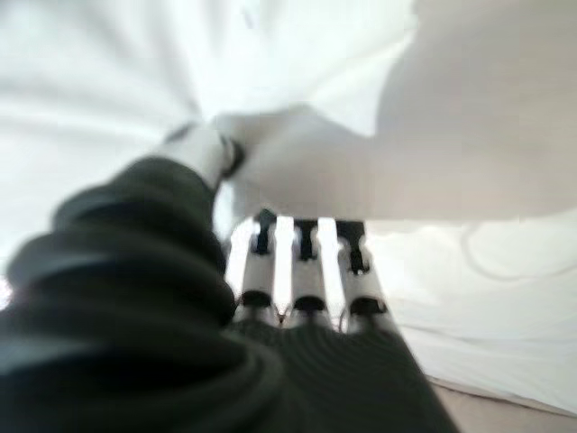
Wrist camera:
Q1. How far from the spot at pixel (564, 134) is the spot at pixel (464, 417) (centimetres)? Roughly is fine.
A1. That's roughly 70cm.

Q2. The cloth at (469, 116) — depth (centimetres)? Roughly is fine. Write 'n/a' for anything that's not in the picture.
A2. Close to 21cm.

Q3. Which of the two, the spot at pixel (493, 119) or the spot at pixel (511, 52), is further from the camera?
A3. The spot at pixel (493, 119) is the farther one.

